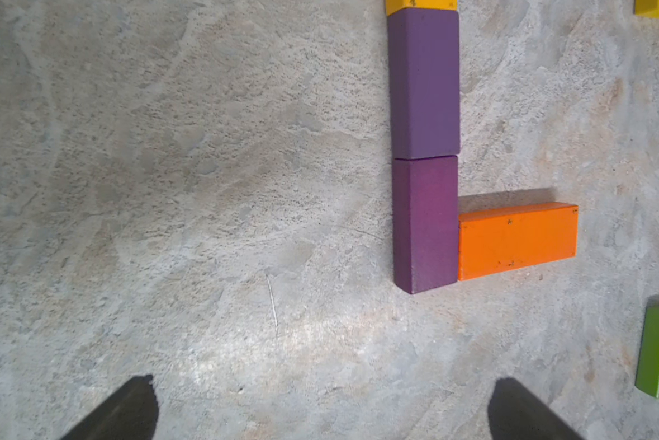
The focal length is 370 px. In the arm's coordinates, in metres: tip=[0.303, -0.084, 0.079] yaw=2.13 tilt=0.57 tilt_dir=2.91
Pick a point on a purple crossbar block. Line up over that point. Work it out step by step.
Purple crossbar block: pixel (425, 31)
Going straight down, the gripper lands at: (260, 297)
Gap right in the image ≈ 0.068 m
Gap up in the image ≈ 0.104 m
Image right, in the arm's axes = (cos(yaw), sin(yaw)) = (cos(2.13), sin(2.13)) = (-0.531, 0.848)
Image up, in the arm's axes = (-sin(yaw), cos(yaw)) = (-0.848, -0.531)
Move = gap right × image right + gap up × image up = 0.068 × (-0.531, 0.848) + 0.104 × (-0.848, -0.531) = (-0.124, 0.002) m
Goal = tip + move = (0.303, -0.084) + (-0.124, 0.002) = (0.179, -0.082) m
Distance to move = √((-0.124)² + 0.002²) = 0.124 m
Lined up already (within 0.02 m)? 0.124 ≥ 0.02, so no
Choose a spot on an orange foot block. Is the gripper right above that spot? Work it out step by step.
Orange foot block: pixel (510, 239)
Going straight down, the gripper lands at: (260, 297)
Gap right in the image ≈ 0.127 m
Gap up in the image ≈ 0.014 m
Image right, in the arm's axes = (cos(yaw), sin(yaw)) = (cos(2.13), sin(2.13)) = (-0.531, 0.848)
Image up, in the arm's axes = (-sin(yaw), cos(yaw)) = (-0.848, -0.531)
Move = gap right × image right + gap up × image up = 0.127 × (-0.531, 0.848) + 0.014 × (-0.848, -0.531) = (-0.079, 0.100) m
Goal = tip + move = (0.303, -0.084) + (-0.079, 0.100) = (0.224, 0.016) m
Distance to move = √((-0.079)² + 0.100²) = 0.127 m
Lined up (within 0.02 m)? 0.127 ≥ 0.02, so no
